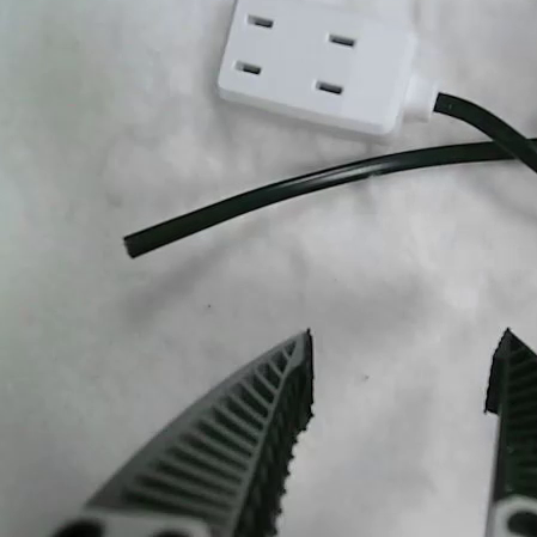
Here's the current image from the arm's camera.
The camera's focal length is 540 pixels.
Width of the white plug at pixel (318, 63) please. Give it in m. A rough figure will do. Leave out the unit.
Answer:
0.03
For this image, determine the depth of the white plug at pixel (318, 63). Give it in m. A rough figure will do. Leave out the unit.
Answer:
0.13
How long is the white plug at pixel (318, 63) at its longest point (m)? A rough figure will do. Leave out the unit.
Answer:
0.05
